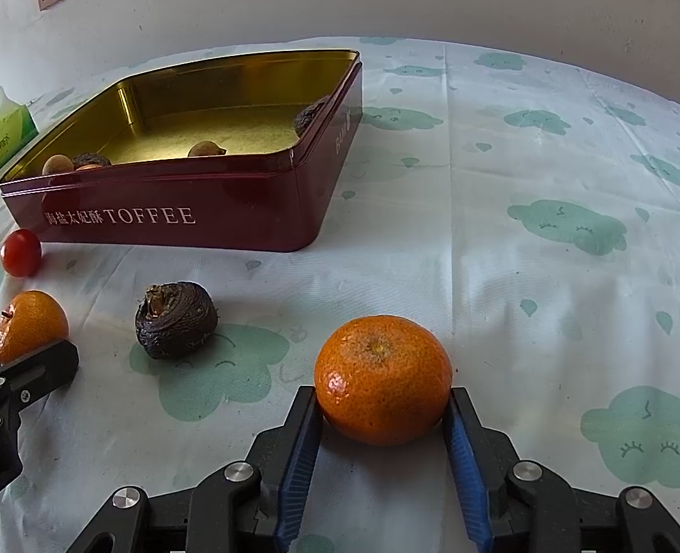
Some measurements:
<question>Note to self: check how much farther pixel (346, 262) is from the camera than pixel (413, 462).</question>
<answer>6.3 cm</answer>
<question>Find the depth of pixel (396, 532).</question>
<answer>9.7 cm</answer>
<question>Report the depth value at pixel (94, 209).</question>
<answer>18.2 cm</answer>
